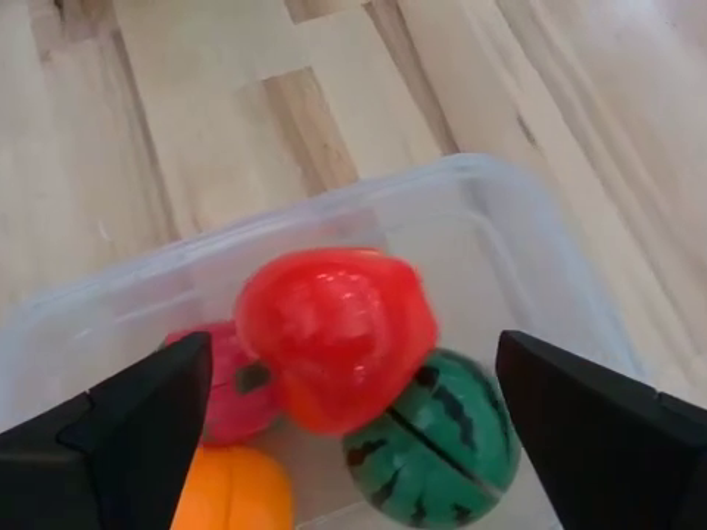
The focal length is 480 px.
pixel (681,501) vs the small watermelon at (429,443), which is further away
Tell me briefly.

The small watermelon at (429,443), I'd say.

Could you estimate how far pixel (691,417) is from the camera? (in cm) Tell me briefly.

Looks like 7.1 centimetres.

How far from the camera would you say the red pepper at (333,331) is? (in cm) Answer in a sentence.

The red pepper at (333,331) sits about 13.0 centimetres away.

So how far is the red pepper at (333,331) from the small watermelon at (429,443)? (in cm) Tell me briefly.

About 5.0 centimetres, straight-line.

Looking at this photo, is pixel (523,44) farther from the camera than pixel (676,423)?

Yes.

I'm wondering how far pixel (523,44) is from pixel (681,501). (in cm) Tell me briefly.

Around 26.3 centimetres, point to point.

So is pixel (84,399) further from the camera than 3 centimetres, would you say?

Yes.

